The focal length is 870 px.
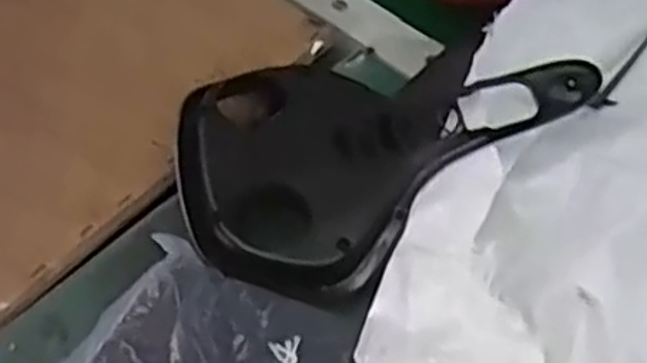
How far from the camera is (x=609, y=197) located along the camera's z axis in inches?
19.35

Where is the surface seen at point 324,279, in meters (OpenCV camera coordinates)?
(0.000, 0.056, 0.501)

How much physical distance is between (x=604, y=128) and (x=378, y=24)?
18.7 centimetres

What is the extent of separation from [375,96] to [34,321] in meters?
0.25

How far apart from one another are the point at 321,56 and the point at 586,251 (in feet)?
0.79

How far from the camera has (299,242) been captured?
49.4cm

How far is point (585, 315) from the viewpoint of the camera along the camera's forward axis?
18.02 inches

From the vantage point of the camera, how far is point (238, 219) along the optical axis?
1.642 ft

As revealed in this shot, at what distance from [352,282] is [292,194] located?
0.06 metres

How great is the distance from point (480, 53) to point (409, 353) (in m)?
0.22

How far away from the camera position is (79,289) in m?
0.50

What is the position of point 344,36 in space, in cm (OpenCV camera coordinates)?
(1.5, -10.6, 63.3)

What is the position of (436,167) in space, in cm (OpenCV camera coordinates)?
(6.6, -0.9, 52.0)

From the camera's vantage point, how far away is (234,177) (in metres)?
0.52

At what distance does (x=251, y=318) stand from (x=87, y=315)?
0.317 ft

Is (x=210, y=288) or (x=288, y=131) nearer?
(x=210, y=288)

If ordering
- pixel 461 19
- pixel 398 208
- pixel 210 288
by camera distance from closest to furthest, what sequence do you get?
pixel 210 288 < pixel 398 208 < pixel 461 19

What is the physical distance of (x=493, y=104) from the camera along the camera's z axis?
53.5 centimetres

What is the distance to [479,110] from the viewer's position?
21.01 inches

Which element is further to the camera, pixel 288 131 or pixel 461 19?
pixel 461 19

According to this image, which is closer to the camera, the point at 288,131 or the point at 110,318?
the point at 110,318

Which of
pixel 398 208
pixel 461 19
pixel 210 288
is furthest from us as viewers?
pixel 461 19

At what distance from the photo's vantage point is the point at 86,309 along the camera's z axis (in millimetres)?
493
